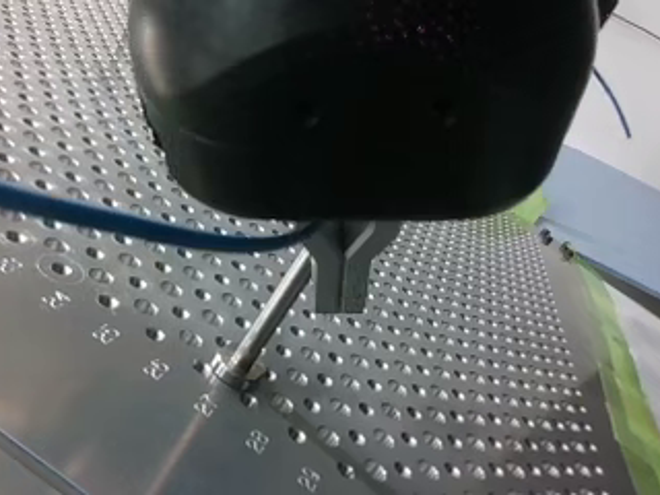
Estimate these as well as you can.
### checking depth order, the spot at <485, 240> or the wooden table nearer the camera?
not found

### At which pixel can you see the perforated table, and how far away, in inches?
<491, 394>, 12.7 inches

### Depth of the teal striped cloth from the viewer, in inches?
not in view

### If I drew a straight line from the spot at <438, 353> to the upright post @ <271, 318>, how long would it be, in inches?
5.9 inches

